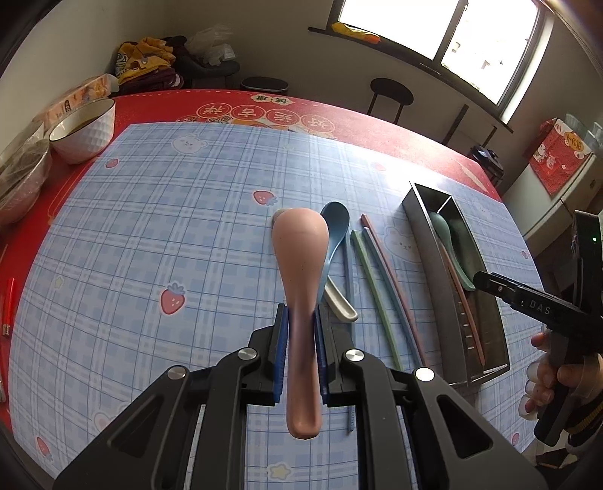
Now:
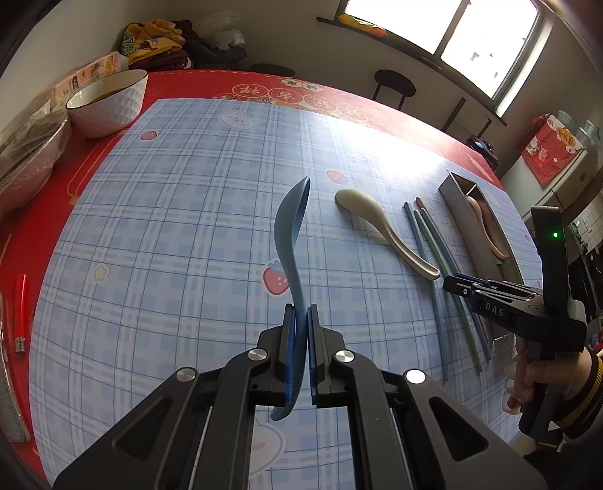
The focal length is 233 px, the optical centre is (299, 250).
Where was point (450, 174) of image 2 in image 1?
[414, 187]
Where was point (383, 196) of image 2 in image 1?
hidden
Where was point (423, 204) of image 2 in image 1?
[367, 222]
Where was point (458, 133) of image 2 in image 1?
[460, 143]
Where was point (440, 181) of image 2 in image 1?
[404, 194]
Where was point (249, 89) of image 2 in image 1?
[213, 109]
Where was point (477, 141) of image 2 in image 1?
[481, 151]
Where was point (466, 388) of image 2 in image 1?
hidden
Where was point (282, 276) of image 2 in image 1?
[176, 298]
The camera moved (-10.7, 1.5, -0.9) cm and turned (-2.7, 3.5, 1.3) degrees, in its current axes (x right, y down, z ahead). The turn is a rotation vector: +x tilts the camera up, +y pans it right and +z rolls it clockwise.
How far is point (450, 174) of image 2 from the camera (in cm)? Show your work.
In image 1: (414, 187)
Lens distortion: too large to triangulate
Estimated depth ~ 30.7 cm
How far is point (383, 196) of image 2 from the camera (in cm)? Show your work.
In image 1: hidden, so can't triangulate
Estimated depth ~ 28.3 cm
